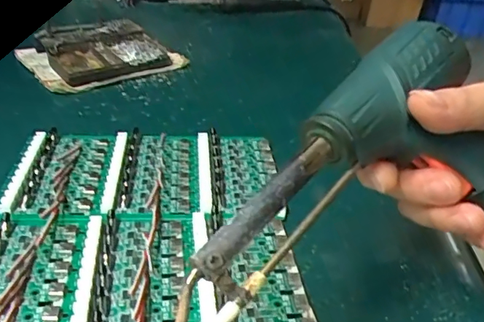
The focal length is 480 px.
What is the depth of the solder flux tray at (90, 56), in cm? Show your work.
Endpoints: (14, 50), (188, 63)
Actual span ≈ 18.8 cm
Span in the image = √((188 - 14)² + (63 - 50)²) = 174 px
Depth = focal length · actual span / span in the image = 480 · 18.8 / 174 = 51.9 cm
